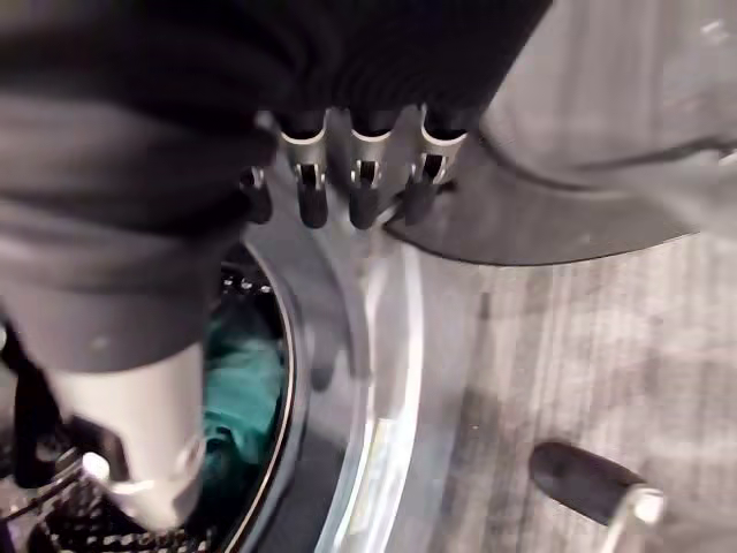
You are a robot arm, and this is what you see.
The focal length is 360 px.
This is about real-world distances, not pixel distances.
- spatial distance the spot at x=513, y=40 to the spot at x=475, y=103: 1.4 cm
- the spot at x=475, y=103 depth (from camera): 7.9 cm
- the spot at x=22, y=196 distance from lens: 5.0 cm
